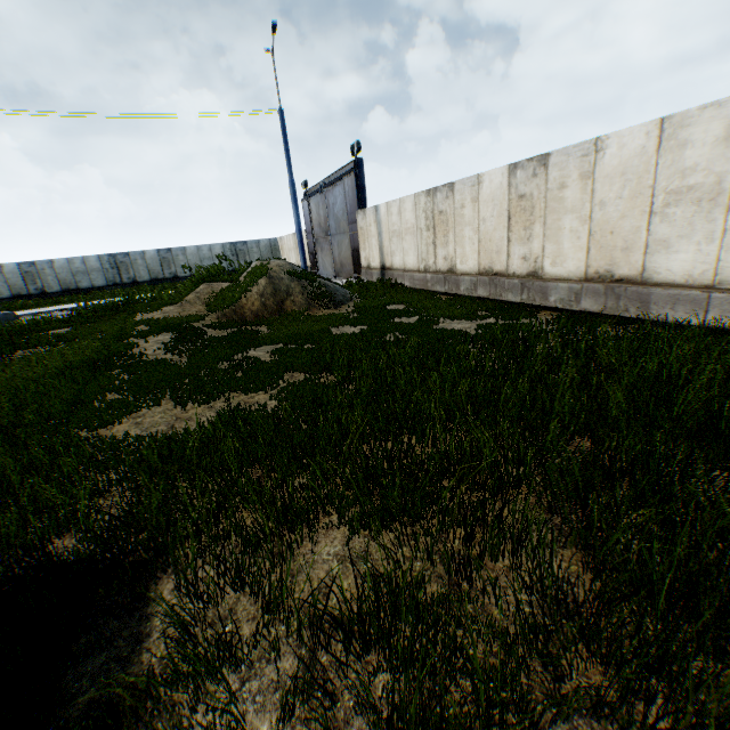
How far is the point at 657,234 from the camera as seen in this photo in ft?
22.9

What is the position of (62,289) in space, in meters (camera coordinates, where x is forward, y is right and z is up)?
(33.66, -27.92, 6.99)

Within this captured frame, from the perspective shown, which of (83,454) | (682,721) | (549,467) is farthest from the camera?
(83,454)

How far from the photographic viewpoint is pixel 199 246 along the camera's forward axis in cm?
3712

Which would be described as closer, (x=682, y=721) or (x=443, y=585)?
(x=682, y=721)

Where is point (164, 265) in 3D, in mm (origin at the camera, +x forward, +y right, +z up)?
(36375, -19949, 9946)

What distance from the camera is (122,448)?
4.83m

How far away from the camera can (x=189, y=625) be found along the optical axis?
2344 millimetres

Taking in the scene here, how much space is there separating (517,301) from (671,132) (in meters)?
4.75

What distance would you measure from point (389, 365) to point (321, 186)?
20765mm

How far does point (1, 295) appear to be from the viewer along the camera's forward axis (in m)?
32.2

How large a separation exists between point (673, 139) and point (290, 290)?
10527 millimetres

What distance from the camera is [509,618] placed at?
7.31ft

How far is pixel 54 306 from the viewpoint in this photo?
2588cm

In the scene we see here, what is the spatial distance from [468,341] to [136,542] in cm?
600

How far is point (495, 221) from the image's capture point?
10.6 m

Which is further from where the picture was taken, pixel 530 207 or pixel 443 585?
pixel 530 207

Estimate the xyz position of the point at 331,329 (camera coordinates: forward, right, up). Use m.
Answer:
(10.38, -0.96, 1.02)

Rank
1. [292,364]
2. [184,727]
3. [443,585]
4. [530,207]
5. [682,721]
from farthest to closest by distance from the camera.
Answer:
[530,207], [292,364], [443,585], [184,727], [682,721]

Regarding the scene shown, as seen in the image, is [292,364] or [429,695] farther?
[292,364]

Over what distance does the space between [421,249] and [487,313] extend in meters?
5.41

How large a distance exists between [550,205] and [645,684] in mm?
9609

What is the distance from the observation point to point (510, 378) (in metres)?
5.25
